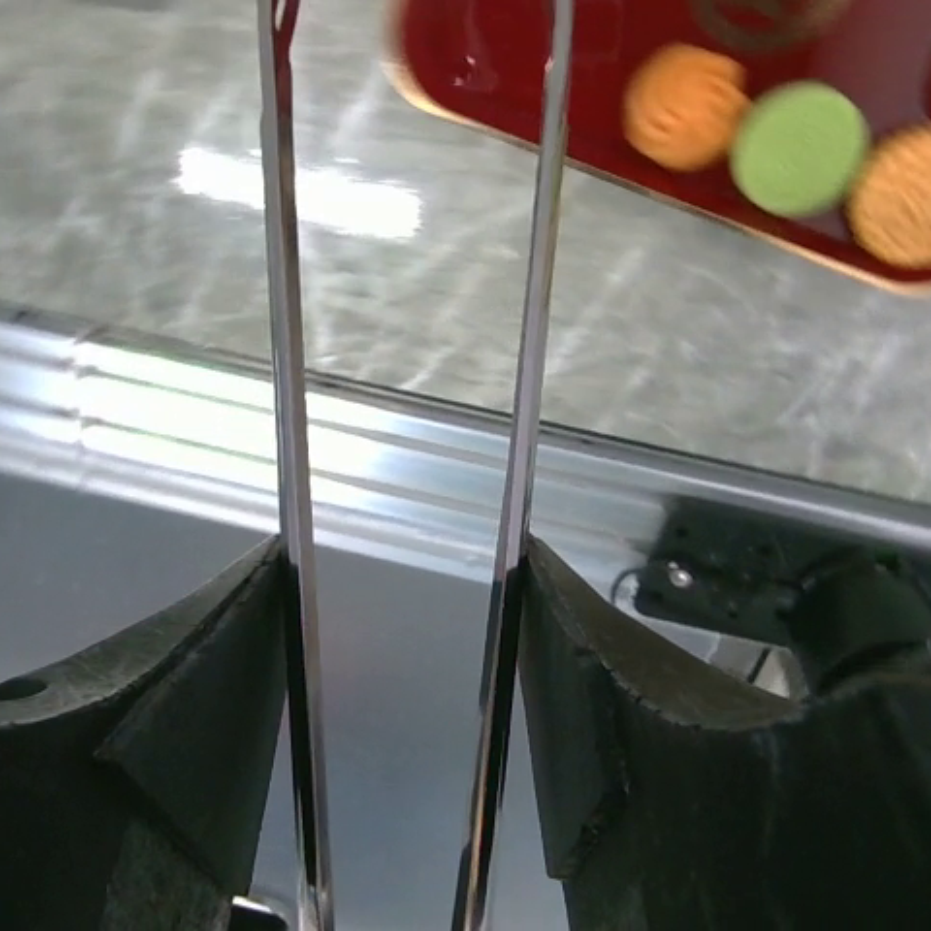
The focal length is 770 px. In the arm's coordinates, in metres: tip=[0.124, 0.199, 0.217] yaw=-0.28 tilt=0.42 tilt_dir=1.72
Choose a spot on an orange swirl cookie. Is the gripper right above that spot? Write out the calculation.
Orange swirl cookie: pixel (685, 101)
Going straight down, the gripper lands at: (513, 277)
Offset right in the image ~ 0.061 m
Offset up in the image ~ 0.071 m
Image right, in the arm's axes = (cos(yaw), sin(yaw)) = (cos(-0.28), sin(-0.28)) = (0.961, -0.276)
Image up, in the arm's axes = (-sin(yaw), cos(yaw)) = (0.276, 0.961)
Move = offset right * image right + offset up * image up = 0.061 * (0.961, -0.276) + 0.071 * (0.276, 0.961) = (0.078, 0.051) m
Target = tip + move = (0.124, 0.199) + (0.078, 0.051) = (0.202, 0.250) m
Distance to move = sqrt(0.078**2 + 0.051**2) = 0.093 m
Lined up (within 0.02 m)? 0.093 >= 0.02, so no
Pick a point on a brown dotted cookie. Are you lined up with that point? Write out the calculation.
Brown dotted cookie: pixel (924, 204)
Going straight down, the gripper lands at: (513, 277)
Offset right in the image ~ 0.151 m
Offset up in the image ~ 0.037 m
Image right, in the arm's axes = (cos(yaw), sin(yaw)) = (cos(-0.28), sin(-0.28)) = (0.961, -0.276)
Image up, in the arm's axes = (-sin(yaw), cos(yaw)) = (0.276, 0.961)
Move = offset right * image right + offset up * image up = 0.151 * (0.961, -0.276) + 0.037 * (0.276, 0.961) = (0.155, -0.006) m
Target = tip + move = (0.124, 0.199) + (0.155, -0.006) = (0.279, 0.193) m
Distance to move = sqrt(0.155**2 + (-0.006)**2) = 0.155 m
Lined up (within 0.02 m)? 0.155 >= 0.02, so no
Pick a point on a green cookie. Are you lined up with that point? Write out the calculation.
Green cookie: pixel (802, 140)
Going straight down, the gripper lands at: (513, 277)
Offset right in the image ~ 0.104 m
Offset up in the image ~ 0.058 m
Image right, in the arm's axes = (cos(yaw), sin(yaw)) = (cos(-0.28), sin(-0.28)) = (0.961, -0.276)
Image up, in the arm's axes = (-sin(yaw), cos(yaw)) = (0.276, 0.961)
Move = offset right * image right + offset up * image up = 0.104 * (0.961, -0.276) + 0.058 * (0.276, 0.961) = (0.116, 0.027) m
Target = tip + move = (0.124, 0.199) + (0.116, 0.027) = (0.240, 0.226) m
Distance to move = sqrt(0.116**2 + 0.027**2) = 0.119 m
Lined up (within 0.02 m)? 0.119 >= 0.02, so no
